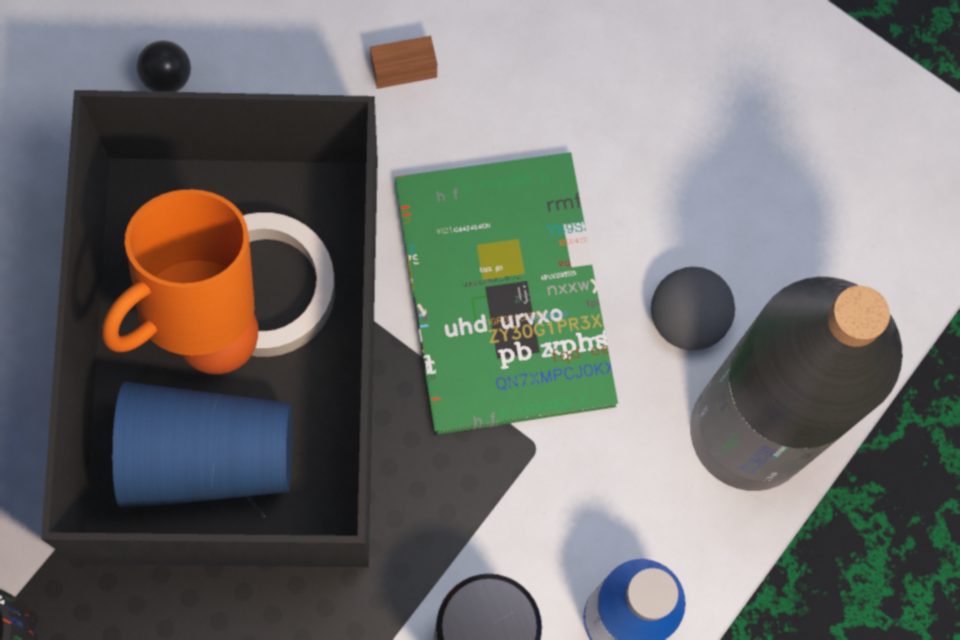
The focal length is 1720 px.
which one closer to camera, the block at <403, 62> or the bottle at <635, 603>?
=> the bottle
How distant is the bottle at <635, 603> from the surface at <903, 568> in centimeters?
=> 101.0 centimetres
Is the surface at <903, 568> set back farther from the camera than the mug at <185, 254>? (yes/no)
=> yes
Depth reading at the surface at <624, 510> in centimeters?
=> 120.4 centimetres
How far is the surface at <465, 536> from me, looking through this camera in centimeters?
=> 119.5 centimetres
